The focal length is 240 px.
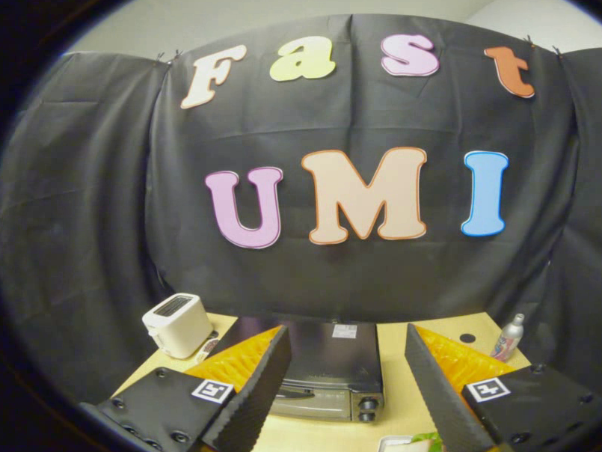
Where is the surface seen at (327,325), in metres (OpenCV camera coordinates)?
(0.050, 0.257, 0.513)

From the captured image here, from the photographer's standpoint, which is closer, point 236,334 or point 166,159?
point 236,334

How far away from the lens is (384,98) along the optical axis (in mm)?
630

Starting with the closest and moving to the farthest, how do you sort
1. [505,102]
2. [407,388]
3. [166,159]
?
1. [407,388]
2. [505,102]
3. [166,159]

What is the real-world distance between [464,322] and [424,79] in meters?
0.971

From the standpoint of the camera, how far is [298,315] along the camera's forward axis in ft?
2.858

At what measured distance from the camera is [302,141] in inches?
28.46

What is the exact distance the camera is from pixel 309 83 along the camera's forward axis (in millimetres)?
685

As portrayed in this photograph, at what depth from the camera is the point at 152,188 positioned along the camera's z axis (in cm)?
95.7

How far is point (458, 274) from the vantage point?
2.235 ft

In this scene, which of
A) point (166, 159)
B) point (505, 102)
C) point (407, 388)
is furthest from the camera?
point (166, 159)

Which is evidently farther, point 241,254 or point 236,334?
point 241,254

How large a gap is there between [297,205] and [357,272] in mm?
315

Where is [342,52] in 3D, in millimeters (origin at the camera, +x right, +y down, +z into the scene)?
(94, -686, 627)

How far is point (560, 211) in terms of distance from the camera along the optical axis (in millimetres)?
506

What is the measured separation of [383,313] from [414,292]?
0.142 meters

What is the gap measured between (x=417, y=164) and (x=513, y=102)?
49.0cm

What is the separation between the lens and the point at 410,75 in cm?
59.0

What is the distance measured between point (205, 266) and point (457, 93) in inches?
45.99

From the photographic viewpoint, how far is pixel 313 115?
2.296ft

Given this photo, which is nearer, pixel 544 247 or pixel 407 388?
pixel 407 388

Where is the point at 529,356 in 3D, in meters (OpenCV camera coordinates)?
(0.969, 0.690, 0.567)

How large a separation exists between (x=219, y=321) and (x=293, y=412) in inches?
24.44
